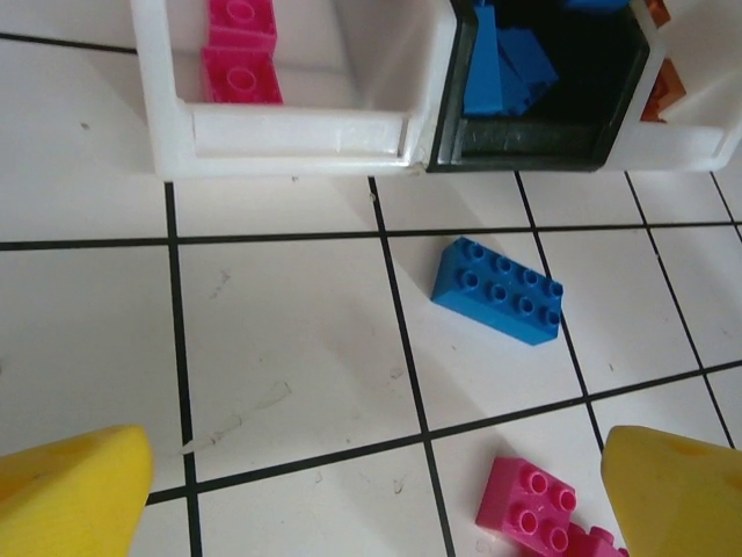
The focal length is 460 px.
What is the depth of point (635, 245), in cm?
30.2
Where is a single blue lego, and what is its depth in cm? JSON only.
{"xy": [499, 290], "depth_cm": 22.4}
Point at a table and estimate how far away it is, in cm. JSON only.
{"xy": [291, 337], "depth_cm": 20.1}
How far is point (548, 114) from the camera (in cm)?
28.8
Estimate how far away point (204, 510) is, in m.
0.168
